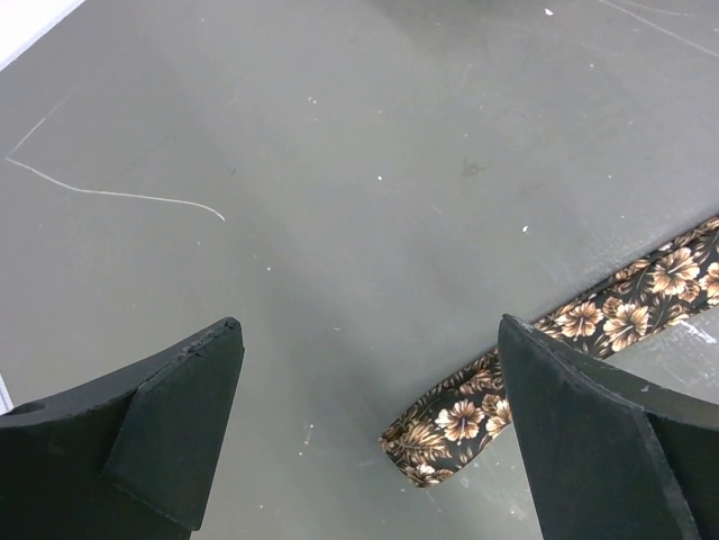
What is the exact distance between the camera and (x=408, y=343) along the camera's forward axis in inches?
11.60

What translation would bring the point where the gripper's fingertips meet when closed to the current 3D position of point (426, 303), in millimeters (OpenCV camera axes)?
(40, 3, 147)

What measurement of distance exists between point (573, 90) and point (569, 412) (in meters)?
0.27

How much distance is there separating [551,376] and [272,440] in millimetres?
246

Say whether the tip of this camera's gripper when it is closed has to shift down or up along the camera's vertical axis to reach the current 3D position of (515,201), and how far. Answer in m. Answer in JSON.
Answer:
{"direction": "up", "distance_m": 0.065}

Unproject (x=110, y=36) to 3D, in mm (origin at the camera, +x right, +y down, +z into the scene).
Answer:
(-235, -215, 400)

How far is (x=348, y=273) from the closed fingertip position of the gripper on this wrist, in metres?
0.16

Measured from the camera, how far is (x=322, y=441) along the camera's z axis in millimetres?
296

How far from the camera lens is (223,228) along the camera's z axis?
339 millimetres

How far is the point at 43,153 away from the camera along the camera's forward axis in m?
0.39

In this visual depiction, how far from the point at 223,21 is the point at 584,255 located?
34.6 cm

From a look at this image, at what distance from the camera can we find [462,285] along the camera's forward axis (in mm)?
293

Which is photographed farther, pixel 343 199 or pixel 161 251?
pixel 161 251

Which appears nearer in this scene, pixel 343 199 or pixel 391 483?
pixel 391 483

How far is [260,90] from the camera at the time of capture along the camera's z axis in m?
0.35

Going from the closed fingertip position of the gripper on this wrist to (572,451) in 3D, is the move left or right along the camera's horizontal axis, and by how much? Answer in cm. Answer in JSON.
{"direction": "right", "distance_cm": 4.4}

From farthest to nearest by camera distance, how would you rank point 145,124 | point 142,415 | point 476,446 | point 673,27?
1. point 145,124
2. point 673,27
3. point 476,446
4. point 142,415

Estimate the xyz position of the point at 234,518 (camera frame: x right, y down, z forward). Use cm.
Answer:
(-9.1, 17.1, 30.1)

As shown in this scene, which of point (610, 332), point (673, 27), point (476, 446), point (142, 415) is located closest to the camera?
point (142, 415)

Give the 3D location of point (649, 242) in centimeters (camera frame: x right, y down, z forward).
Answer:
(17.8, -1.8, 27.2)

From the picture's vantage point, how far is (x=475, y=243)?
0.30 m

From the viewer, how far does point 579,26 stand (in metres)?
0.30

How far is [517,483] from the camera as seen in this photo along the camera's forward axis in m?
0.27

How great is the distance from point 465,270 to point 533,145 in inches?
3.84

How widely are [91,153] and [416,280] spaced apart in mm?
307

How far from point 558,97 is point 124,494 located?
325 millimetres

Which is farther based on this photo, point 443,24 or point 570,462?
point 443,24
